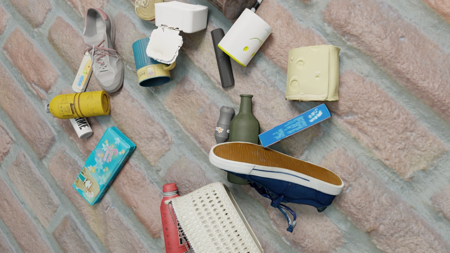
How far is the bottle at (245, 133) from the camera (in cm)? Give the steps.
Endpoints: (248, 94), (238, 184)
Actual size ≈ 21.3 cm
Size in pixels = sqrt((248 - 238)^2 + (184 - 94)^2) = 91 px
Focal length ≈ 320 px
Distance = focal length * actual size / size in pixels = 320 * 21.3 / 91 = 74.9 cm
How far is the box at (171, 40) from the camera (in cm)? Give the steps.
Endpoints: (171, 1), (171, 64)
Actual size ≈ 14.9 cm
Size in pixels = 64 - 1 = 63 px
Distance = focal length * actual size / size in pixels = 320 * 14.9 / 63 = 75.7 cm
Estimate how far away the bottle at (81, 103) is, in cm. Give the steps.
Endpoints: (46, 108), (109, 102)
Actual size ≈ 17.8 cm
Size in pixels = sqrt((109 - 46)^2 + (108 - 102)^2) = 63 px
Distance = focal length * actual size / size in pixels = 320 * 17.8 / 63 = 90.4 cm
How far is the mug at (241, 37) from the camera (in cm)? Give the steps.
Endpoints: (260, 17), (230, 57)
Actual size ≈ 11.6 cm
Size in pixels = sqrt((260 - 230)^2 + (57 - 17)^2) = 50 px
Distance = focal length * actual size / size in pixels = 320 * 11.6 / 50 = 74.2 cm
